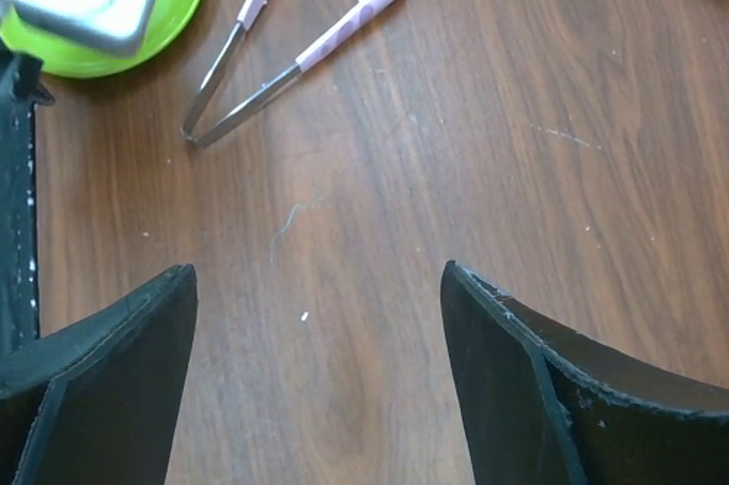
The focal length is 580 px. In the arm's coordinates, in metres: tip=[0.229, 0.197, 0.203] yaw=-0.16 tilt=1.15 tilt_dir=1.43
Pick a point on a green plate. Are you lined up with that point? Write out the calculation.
Green plate: pixel (69, 60)
Going straight down, the gripper lands at: (338, 326)
Offset right in the image ≈ -0.175 m
Offset up in the image ≈ 0.172 m
Image right, in the arm's axes = (cos(yaw), sin(yaw)) = (cos(-0.16), sin(-0.16)) = (0.987, -0.159)
Image up, in the arm's axes = (-sin(yaw), cos(yaw)) = (0.159, 0.987)
Move = offset right × image right + offset up × image up = -0.175 × (0.987, -0.159) + 0.172 × (0.159, 0.987) = (-0.145, 0.198) m
Goal = tip + move = (0.229, 0.197) + (-0.145, 0.198) = (0.084, 0.395) m
Length of the move = √((-0.145)² + 0.198²) = 0.245 m
Lined up (within 0.02 m)? 0.245 ≥ 0.02, so no
